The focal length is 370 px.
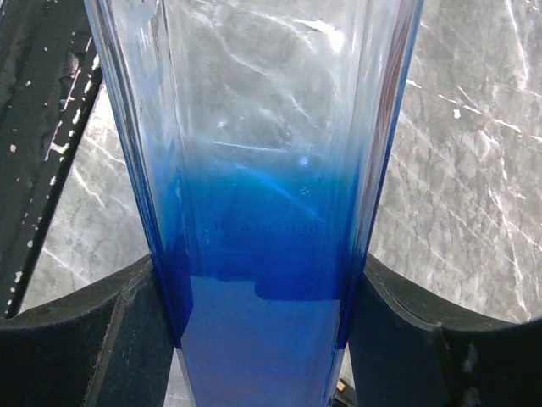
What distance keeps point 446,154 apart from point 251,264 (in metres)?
0.25

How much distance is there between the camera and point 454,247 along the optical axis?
0.941 ft

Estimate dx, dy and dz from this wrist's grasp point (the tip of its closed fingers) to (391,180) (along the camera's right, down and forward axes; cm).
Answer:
(9.5, -3.6, 12.8)

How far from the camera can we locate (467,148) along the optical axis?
0.29 m

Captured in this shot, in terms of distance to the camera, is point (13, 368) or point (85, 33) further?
point (85, 33)

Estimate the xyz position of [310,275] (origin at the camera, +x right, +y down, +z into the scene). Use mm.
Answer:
(11, 20, 99)

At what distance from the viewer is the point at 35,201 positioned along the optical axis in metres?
0.23

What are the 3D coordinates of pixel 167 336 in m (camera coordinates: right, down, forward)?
(-0.033, 0.042, 0.117)

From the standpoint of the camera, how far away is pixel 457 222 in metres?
0.29

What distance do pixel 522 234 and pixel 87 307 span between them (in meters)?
0.33

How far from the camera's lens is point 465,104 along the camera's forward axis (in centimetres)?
29.3

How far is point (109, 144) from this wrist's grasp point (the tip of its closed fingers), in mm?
146

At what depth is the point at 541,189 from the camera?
30.6cm

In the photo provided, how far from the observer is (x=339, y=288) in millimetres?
104

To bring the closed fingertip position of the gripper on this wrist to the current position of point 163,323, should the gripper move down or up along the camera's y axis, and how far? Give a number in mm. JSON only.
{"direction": "down", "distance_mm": 19}

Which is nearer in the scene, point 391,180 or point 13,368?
point 13,368

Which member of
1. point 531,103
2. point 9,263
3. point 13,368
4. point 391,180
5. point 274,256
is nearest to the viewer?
point 13,368

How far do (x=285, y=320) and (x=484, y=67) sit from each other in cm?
29.6

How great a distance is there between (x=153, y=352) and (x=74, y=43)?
0.21 meters

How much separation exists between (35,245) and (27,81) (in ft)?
0.33

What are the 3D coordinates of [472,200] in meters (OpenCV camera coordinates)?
(0.163, -0.002, 0.291)

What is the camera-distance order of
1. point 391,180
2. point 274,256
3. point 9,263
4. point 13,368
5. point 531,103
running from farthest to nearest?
point 531,103 → point 391,180 → point 9,263 → point 274,256 → point 13,368

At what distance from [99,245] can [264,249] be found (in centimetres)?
17.8

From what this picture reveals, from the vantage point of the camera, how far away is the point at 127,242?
0.24 m

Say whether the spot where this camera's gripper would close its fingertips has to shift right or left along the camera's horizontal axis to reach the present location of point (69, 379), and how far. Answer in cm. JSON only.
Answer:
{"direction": "left", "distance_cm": 3.2}

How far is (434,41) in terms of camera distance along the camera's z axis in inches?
11.35

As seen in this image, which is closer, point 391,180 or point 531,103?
point 391,180
